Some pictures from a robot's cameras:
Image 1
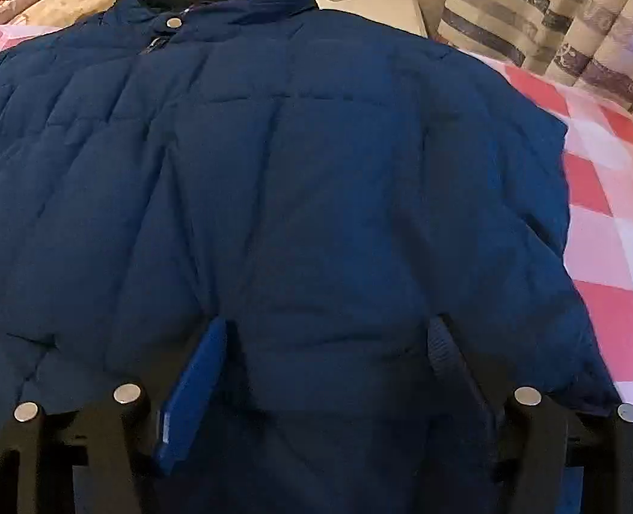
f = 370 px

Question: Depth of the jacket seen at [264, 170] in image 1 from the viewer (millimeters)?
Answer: 143 millimeters.

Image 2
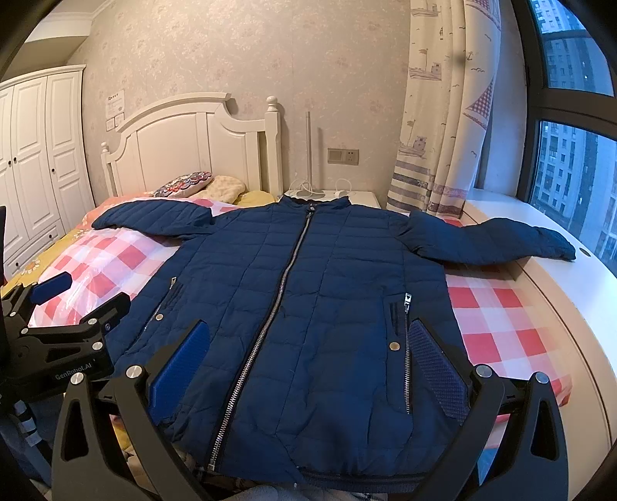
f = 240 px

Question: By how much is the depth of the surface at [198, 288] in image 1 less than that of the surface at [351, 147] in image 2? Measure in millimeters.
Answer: 1107 millimeters.

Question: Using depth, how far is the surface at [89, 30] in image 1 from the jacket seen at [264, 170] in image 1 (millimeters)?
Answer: 258 millimeters.

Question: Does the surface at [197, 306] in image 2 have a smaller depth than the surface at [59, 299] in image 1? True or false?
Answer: False.

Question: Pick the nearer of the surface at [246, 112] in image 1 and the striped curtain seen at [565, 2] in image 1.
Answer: The surface at [246, 112] in image 1.

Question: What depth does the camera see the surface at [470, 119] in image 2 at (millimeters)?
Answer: 459 millimeters.

